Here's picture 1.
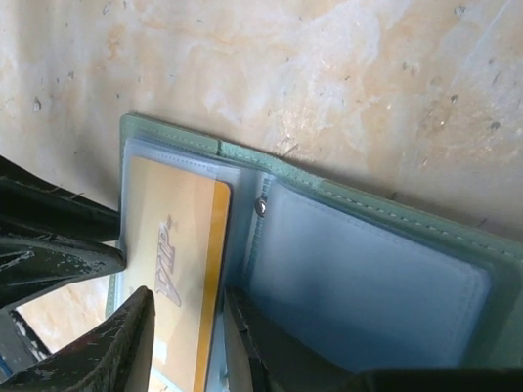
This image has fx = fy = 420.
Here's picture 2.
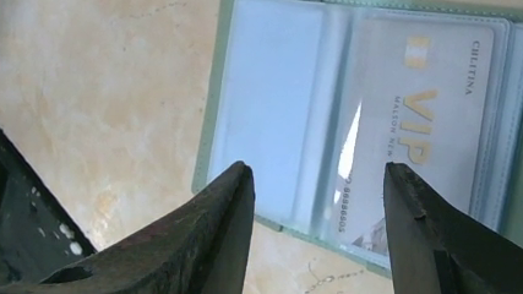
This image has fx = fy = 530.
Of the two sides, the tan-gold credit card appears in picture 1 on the left.
